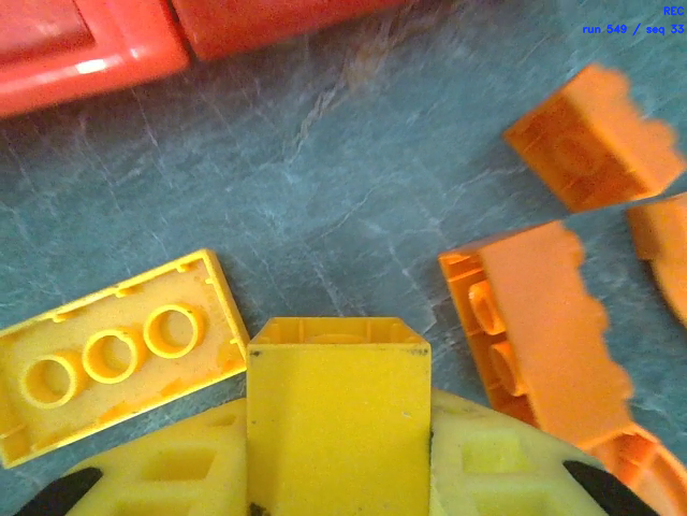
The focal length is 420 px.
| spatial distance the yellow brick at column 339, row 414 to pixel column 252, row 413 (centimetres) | 1.4 |
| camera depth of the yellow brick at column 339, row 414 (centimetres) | 7.0 |
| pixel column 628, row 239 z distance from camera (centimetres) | 12.3 |
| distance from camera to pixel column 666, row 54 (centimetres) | 12.5 |
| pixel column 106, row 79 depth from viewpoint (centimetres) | 8.8 |
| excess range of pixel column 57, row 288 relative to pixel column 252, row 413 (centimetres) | 4.5 |
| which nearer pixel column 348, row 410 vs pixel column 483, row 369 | pixel column 348, row 410 |
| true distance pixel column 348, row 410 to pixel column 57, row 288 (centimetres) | 9.2 |
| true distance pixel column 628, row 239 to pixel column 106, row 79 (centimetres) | 14.2 |
